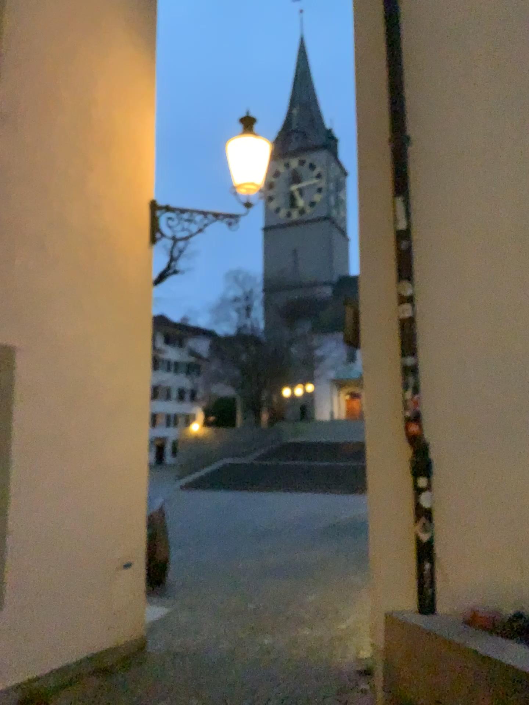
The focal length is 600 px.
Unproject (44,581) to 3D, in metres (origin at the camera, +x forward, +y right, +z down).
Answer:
(4.14, -1.53, 1.64)

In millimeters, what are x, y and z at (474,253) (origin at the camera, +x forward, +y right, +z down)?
(3627, 1282, -557)

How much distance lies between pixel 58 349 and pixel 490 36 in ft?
11.8

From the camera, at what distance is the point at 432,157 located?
381 cm

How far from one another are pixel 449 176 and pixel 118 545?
150 inches

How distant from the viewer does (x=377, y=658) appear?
347 cm

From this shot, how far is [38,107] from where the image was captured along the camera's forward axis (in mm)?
4336

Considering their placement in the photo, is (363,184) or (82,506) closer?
(363,184)

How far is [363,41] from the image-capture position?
13.3 ft

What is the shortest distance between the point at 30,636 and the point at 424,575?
2.63 m

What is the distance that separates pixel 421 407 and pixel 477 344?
0.51 m

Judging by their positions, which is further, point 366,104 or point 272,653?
point 272,653

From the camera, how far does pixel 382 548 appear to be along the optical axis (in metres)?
3.57

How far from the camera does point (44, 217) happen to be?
4.32 m

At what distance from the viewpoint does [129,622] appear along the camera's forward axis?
490 cm

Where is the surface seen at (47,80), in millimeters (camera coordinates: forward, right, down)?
(4469, -1624, -1989)

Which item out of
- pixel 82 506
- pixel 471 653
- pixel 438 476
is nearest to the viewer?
pixel 471 653

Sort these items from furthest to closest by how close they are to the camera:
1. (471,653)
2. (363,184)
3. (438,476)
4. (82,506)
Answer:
1. (82,506)
2. (363,184)
3. (438,476)
4. (471,653)

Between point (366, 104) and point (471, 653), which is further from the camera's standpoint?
point (366, 104)

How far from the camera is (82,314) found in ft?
15.5

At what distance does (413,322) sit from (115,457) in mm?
2730

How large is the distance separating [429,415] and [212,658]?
8.46 feet

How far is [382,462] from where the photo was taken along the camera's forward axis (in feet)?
11.9
